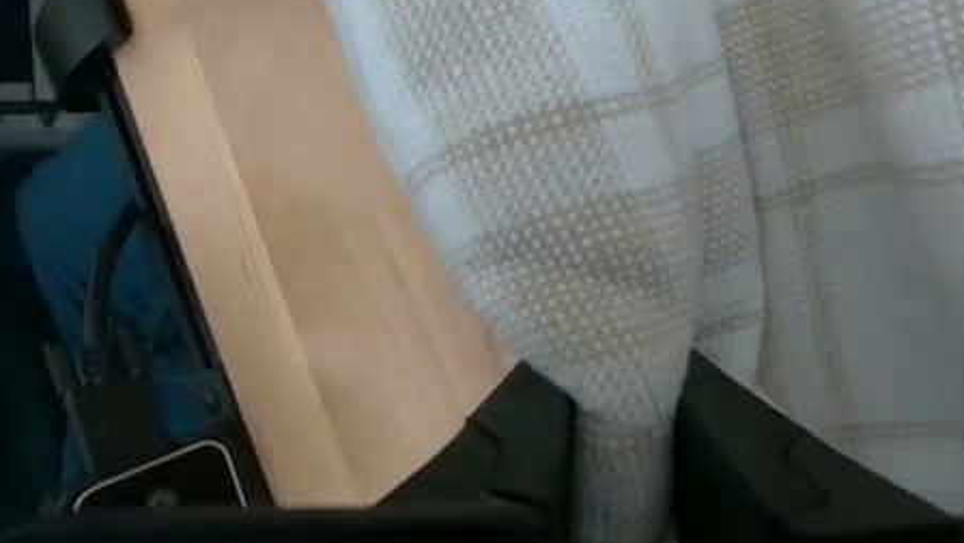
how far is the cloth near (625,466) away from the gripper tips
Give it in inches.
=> 1.1 in
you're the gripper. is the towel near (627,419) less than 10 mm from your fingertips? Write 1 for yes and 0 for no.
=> 0
